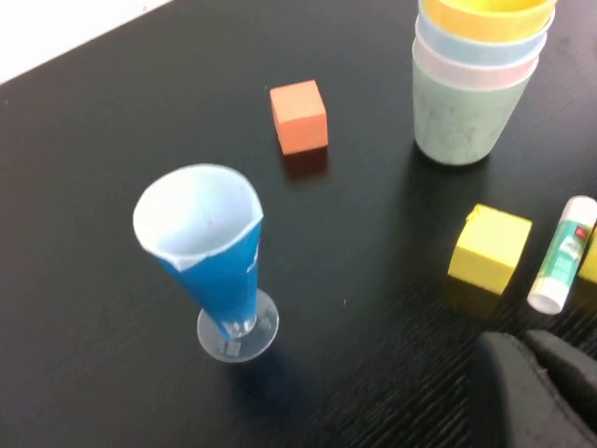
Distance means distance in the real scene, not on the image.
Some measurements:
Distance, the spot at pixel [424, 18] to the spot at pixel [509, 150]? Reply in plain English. Roughly 14.9 centimeters.
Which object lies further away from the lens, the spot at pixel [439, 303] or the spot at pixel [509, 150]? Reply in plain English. The spot at pixel [509, 150] sits farther back.
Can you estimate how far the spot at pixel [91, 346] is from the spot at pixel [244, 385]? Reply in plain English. 10.5 centimeters or so.
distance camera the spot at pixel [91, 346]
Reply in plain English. That's 37.0 centimeters.
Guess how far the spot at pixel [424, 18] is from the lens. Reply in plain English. Approximately 35.2 centimeters.
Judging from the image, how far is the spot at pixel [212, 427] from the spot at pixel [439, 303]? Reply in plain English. Straight line: 16.3 centimeters.
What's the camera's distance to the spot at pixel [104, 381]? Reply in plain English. Looks like 35.5 centimeters.
